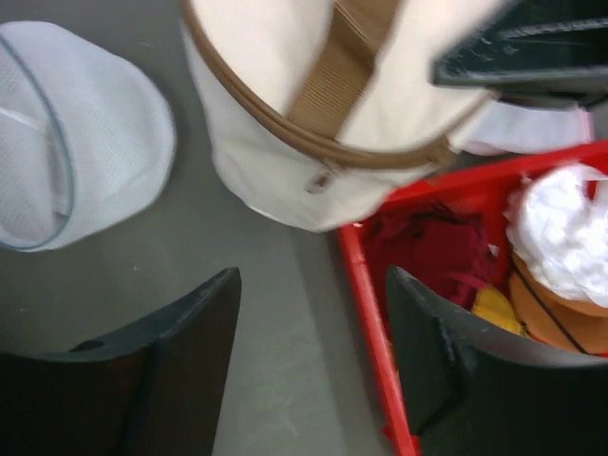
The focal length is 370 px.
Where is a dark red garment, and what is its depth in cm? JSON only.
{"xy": [438, 244], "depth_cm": 35.0}
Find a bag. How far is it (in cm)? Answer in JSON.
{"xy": [328, 116], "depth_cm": 15.3}
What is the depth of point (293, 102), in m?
0.151
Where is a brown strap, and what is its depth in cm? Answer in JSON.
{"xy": [336, 81], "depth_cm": 14.7}
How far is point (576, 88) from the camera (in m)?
0.179
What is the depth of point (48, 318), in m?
0.350
